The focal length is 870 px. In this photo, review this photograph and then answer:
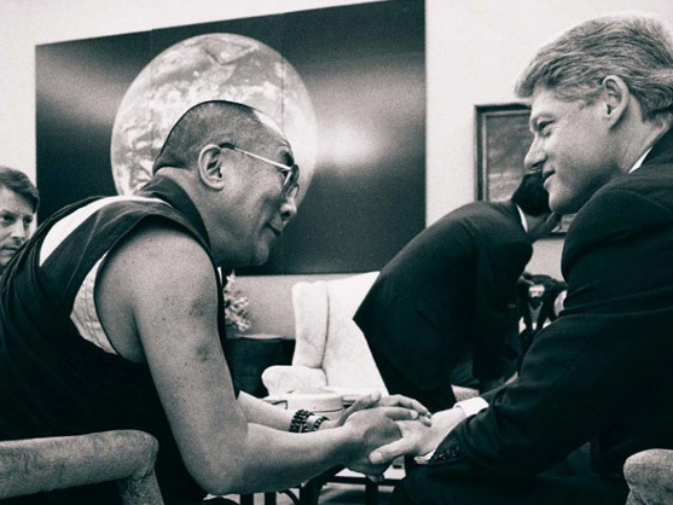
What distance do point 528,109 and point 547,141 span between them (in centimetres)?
351

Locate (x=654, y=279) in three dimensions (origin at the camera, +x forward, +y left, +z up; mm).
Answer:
(1291, -468, -40)

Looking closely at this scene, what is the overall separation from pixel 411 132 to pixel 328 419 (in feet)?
11.8

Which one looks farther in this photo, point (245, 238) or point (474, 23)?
point (474, 23)

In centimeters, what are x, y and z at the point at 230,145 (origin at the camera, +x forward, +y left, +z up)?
(174, 21, 21)

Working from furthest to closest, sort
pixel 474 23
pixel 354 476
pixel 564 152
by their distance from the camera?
pixel 474 23 → pixel 354 476 → pixel 564 152

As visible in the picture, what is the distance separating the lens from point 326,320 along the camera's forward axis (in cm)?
497

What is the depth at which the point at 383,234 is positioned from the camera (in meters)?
5.44

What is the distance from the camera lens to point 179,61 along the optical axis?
19.4 feet

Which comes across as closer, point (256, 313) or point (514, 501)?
point (514, 501)

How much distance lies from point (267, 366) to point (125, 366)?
377 cm

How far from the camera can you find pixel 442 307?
3266 mm

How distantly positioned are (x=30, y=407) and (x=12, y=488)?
0.66 feet

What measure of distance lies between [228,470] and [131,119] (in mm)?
4954

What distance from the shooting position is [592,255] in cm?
136

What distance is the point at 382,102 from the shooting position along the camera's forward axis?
5505mm

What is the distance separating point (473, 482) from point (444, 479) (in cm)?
5

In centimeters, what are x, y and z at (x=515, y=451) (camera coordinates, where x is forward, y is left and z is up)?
(140, -29, -32)

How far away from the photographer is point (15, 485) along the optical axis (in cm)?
123

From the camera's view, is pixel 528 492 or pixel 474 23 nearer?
pixel 528 492

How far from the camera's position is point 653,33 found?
5.30 ft

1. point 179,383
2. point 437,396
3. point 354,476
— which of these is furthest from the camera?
point 354,476

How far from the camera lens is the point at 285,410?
214 centimetres
